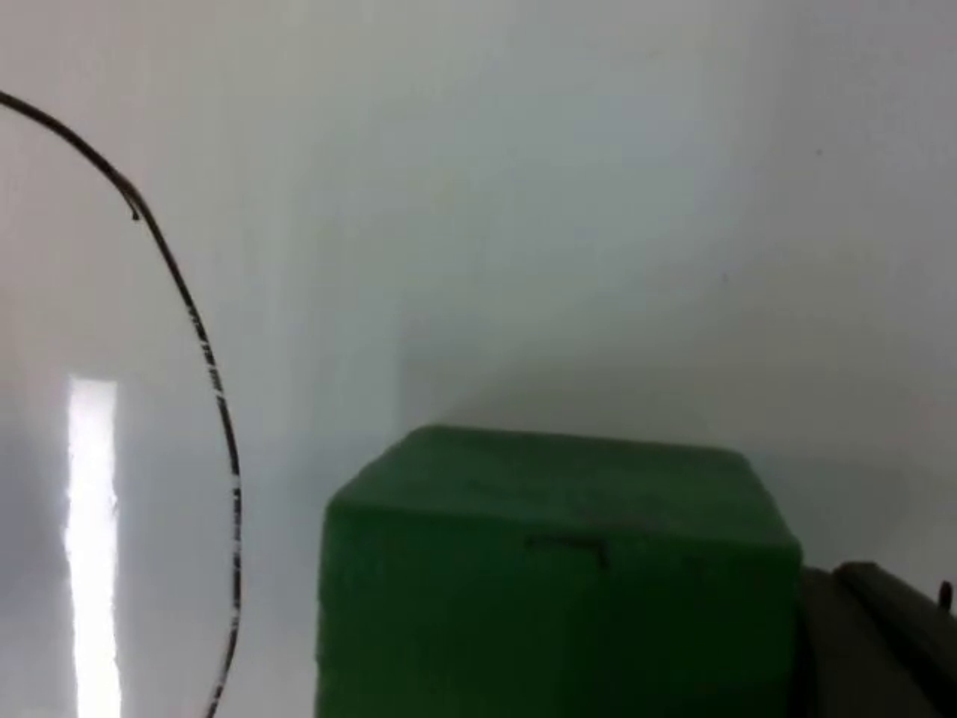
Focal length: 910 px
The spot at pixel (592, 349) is 0.0 cm above the table.
